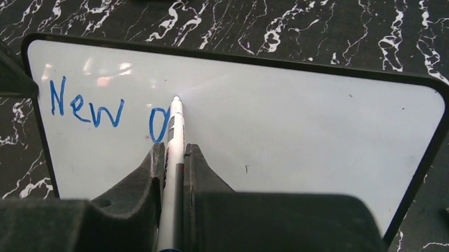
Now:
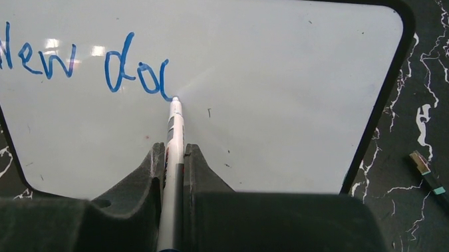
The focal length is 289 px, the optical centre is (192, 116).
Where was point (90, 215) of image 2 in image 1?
on the gripper
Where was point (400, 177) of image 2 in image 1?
[437, 231]
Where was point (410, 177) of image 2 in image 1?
[447, 233]
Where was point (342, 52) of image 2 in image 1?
[380, 121]
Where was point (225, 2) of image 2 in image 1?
[268, 72]
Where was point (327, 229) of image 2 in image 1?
on the gripper
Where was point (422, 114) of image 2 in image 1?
out of view
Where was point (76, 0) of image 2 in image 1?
[129, 62]
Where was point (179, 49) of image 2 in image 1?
[222, 109]
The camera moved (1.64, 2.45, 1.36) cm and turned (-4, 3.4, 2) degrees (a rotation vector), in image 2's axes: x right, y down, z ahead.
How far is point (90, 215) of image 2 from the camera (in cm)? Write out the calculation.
Match in image 1: it moves with the camera, so can't triangulate
Estimated depth ≈ 3.7 cm
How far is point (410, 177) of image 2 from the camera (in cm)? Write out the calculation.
Match in image 1: (447, 233)
Lens distortion: small
Without the rotation = (447, 233) rotated by (4, -3.4, -2) degrees = (416, 197)
Disparity in y = 197 − 177 = 20 px
Pixels from centre = 197 − 116 = 81 px
Depth = (focal length × move down − pixels from centre × move ahead) / disparity = (289 × 2.45 − 81 × 1.36) / 20 = (708.05 − 110.16) / 20 = 597.89 / 20 = 29.9 cm
